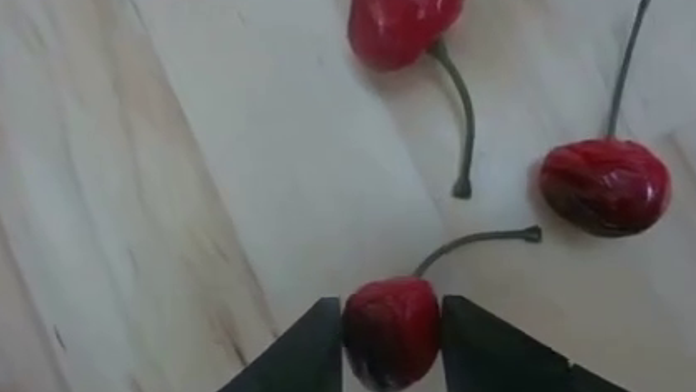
What depth does the camera see the counter at pixel (140, 221) at? Reply in plain English. Roughly 12.8 cm.
From the camera's point of view, how much farther is the spot at (138, 62) than the spot at (308, 318)? Reply in plain English. The gap is 4.0 cm.
Let me know the depth of the spot at (627, 379). Reply in plain English. 11.5 cm from the camera.
